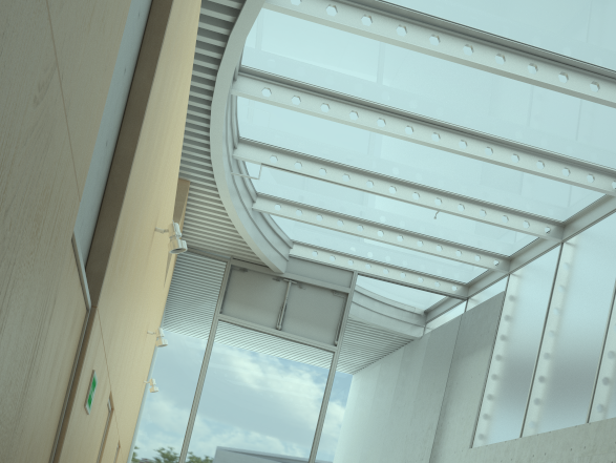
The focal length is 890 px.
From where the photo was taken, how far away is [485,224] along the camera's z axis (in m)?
12.5

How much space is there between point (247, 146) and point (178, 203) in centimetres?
107

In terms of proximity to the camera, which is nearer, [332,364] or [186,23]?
[186,23]

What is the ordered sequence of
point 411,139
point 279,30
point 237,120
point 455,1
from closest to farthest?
point 455,1
point 279,30
point 411,139
point 237,120

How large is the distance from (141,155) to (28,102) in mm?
2215

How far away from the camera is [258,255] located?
45.6 feet

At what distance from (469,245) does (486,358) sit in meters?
1.64

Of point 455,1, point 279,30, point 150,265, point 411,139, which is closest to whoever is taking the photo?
point 150,265

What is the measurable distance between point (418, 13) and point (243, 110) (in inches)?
116

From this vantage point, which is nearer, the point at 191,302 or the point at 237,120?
the point at 237,120

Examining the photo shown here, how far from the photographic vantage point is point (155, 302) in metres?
9.34

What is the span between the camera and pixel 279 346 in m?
14.3

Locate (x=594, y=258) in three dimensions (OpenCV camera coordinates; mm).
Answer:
(3366, 309, 10788)

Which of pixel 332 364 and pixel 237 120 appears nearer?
pixel 237 120

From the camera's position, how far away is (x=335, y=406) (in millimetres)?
14159

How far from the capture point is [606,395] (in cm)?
926

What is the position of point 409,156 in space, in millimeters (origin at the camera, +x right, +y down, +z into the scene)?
(1175, -804, 10970)

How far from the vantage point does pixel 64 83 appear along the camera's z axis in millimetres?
1727

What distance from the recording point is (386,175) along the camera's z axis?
11.6 m

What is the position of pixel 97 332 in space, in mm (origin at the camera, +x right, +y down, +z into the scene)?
(-790, 369, 3408)

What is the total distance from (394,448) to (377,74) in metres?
6.82

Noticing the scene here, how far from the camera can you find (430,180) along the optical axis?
11475mm

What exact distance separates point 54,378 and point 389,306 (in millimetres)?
12374
